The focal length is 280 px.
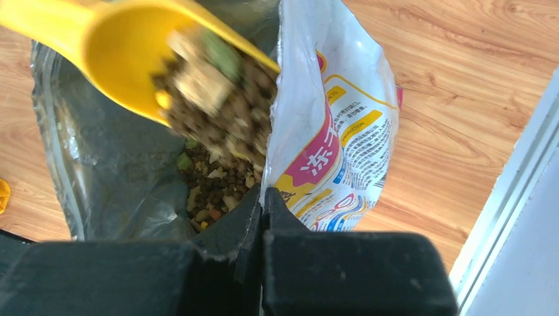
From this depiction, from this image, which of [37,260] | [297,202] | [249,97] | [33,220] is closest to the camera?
[37,260]

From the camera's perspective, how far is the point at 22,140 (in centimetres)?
43.3

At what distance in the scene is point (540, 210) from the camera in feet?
1.37

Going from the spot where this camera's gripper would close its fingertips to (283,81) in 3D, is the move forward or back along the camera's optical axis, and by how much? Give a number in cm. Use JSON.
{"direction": "back", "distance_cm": 4.0}

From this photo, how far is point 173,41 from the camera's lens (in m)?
0.13

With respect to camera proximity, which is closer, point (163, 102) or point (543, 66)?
point (163, 102)

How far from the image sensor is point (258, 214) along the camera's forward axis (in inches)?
4.04

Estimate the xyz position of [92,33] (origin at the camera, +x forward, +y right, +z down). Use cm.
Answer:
(11.0, -7.3, -4.8)

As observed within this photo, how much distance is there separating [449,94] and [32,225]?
2.178 ft

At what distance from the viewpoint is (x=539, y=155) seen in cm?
40.9

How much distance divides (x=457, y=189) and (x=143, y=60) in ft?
1.39

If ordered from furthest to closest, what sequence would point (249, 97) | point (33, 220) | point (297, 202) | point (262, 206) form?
1. point (33, 220)
2. point (297, 202)
3. point (249, 97)
4. point (262, 206)

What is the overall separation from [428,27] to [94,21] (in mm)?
388

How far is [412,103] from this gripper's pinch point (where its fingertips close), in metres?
0.31

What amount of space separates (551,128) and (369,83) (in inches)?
15.45

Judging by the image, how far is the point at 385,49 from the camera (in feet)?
1.22

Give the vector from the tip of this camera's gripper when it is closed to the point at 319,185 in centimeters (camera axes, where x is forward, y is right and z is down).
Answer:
(1.7, 3.1, -0.1)

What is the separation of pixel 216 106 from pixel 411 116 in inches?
12.94

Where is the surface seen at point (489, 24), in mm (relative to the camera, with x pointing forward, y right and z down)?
(358, 272, -170)

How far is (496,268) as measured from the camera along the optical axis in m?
0.46

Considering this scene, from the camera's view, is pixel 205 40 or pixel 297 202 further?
pixel 297 202

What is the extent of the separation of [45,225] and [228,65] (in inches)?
19.80

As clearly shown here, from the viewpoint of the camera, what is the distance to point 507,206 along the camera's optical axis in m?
0.42

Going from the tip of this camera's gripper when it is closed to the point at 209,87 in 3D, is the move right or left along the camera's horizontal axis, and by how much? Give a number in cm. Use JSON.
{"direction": "left", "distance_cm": 2.5}

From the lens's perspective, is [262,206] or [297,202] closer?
[262,206]

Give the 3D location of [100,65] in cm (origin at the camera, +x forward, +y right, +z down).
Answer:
(12.1, -7.6, -3.9)

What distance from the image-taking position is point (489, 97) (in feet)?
1.22
